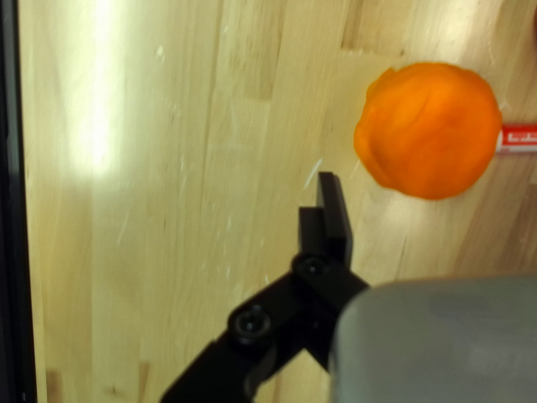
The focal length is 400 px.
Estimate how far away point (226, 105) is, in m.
0.241
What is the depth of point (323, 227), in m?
0.114
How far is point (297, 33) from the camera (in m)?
0.228
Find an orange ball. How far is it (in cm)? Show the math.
Pixel: (427, 128)
Edges: (363, 109), (494, 150)
Apparent span = √((494 − 363)² + (150 − 109)²) = 137 px
Physical span ≈ 6.7 cm
Depth = focal length × physical span / apparent span = 400 × 6.7 / 137 = 19.6 cm
